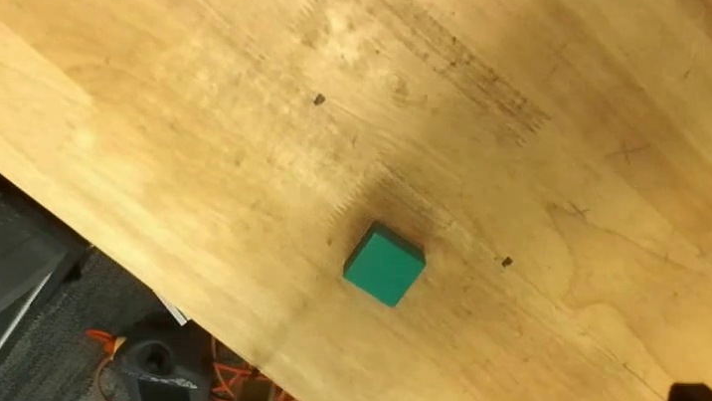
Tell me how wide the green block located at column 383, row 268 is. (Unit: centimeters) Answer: The green block located at column 383, row 268: about 3.8 centimeters.
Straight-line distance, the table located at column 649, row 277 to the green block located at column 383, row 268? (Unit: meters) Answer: Estimated: 0.154 meters.
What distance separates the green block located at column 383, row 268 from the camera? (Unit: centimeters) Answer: Roughly 39.5 centimeters from the viewpoint.
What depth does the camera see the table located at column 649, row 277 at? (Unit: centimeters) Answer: Roughly 41.5 centimeters.
